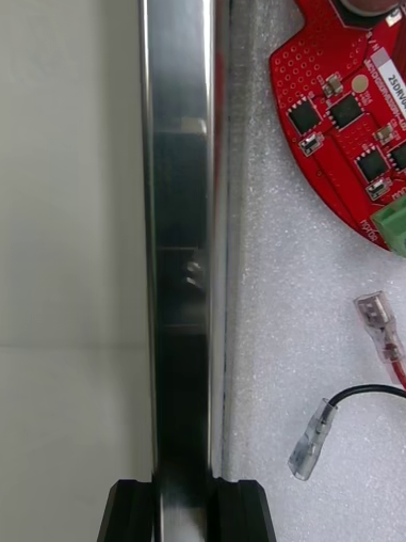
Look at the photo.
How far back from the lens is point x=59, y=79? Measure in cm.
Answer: 9.9 cm
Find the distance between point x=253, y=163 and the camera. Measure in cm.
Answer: 10.7 cm
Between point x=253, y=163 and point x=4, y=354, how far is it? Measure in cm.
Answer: 8.6 cm
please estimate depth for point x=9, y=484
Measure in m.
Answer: 0.129 m
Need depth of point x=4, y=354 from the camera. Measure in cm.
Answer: 11.7 cm
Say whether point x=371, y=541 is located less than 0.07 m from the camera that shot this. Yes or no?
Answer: no
